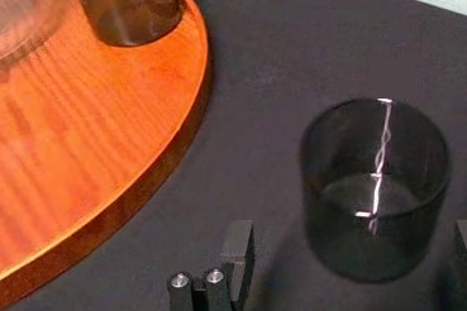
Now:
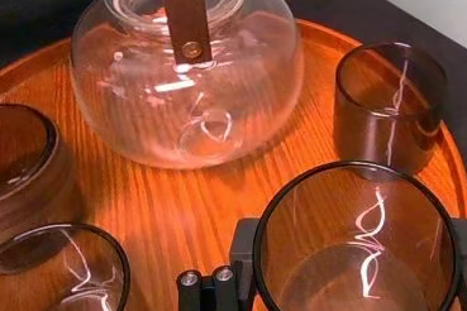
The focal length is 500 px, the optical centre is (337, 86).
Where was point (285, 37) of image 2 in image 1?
out of view
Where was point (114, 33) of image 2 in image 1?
out of view
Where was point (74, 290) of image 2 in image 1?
out of view
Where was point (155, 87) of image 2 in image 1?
out of view
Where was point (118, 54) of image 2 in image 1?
out of view
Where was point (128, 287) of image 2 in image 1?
out of view
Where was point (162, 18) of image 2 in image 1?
out of view
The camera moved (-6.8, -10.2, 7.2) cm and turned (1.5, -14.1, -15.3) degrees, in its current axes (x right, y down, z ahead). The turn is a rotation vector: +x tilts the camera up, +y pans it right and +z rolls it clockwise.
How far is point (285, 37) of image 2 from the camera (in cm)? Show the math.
Same point in image 1: out of view, so can't triangulate
Depth ≈ 30.9 cm
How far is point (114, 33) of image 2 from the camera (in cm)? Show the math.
Same point in image 1: out of view, so can't triangulate
Depth ≈ 27.8 cm
